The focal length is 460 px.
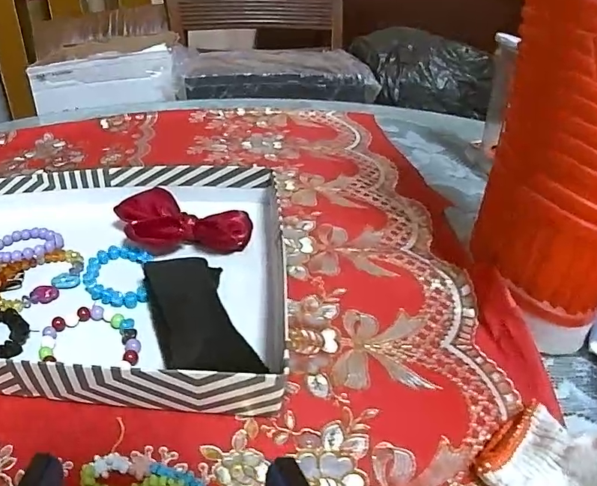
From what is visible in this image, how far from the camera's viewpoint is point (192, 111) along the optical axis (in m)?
0.606

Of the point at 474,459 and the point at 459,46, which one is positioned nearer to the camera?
the point at 474,459

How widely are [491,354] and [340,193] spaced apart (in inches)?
8.53

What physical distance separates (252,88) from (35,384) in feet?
2.010

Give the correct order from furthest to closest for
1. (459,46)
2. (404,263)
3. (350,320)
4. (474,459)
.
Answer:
(459,46) > (404,263) > (350,320) > (474,459)

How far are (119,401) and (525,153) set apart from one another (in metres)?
0.298

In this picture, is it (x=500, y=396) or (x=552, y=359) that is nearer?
(x=500, y=396)

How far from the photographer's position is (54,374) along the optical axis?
0.205 meters

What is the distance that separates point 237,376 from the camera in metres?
0.210

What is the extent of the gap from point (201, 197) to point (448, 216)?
0.222 metres

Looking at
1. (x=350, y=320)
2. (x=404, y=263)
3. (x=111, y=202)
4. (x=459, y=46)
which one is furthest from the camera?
(x=459, y=46)

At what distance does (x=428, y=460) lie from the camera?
22.4 cm

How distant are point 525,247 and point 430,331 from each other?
9.1cm

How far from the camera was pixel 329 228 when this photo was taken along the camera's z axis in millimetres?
394

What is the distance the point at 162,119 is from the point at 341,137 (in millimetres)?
236

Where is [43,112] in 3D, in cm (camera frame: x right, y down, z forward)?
(-42.8, -25.6, 70.9)

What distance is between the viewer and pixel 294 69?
750 millimetres

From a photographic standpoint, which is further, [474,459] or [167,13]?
[167,13]

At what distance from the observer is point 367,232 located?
15.58 inches

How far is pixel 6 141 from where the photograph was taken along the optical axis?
54.6cm

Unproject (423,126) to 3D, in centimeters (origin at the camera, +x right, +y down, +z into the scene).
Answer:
(19.7, -18.0, 67.1)

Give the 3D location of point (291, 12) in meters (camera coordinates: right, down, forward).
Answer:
(0.021, -0.517, 0.945)

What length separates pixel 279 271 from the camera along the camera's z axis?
0.296 meters
